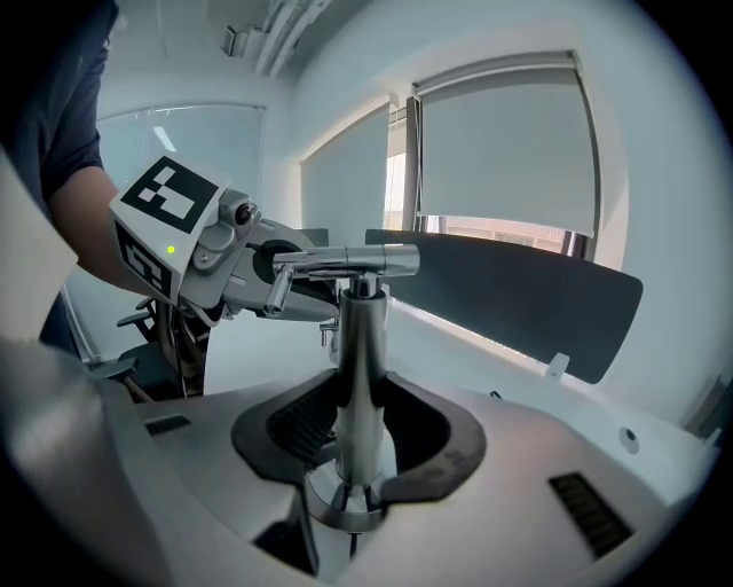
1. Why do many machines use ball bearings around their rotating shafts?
Ball bearings reduce friction so that the shafts can turn smoothly with less wear.
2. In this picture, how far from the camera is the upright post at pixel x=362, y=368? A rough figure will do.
Depth: 3 inches.
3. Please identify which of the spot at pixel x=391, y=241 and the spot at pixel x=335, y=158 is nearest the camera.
That would be the spot at pixel x=391, y=241.
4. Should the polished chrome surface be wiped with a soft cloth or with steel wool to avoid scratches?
Cloth
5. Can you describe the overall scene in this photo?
A shiny metal fixture with an upright post and a horizontal top piece stands in the foreground, between dark curved jaws. Behind it, a person's arm is beside a grey device with black-and-white square markers. The room has pale walls, windows with blinds pulled most of the way down, and a dark divider panel.
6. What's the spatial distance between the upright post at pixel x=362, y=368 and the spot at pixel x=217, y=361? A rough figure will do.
About 16 inches apart.
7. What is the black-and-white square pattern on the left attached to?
A white angled block on the grey device
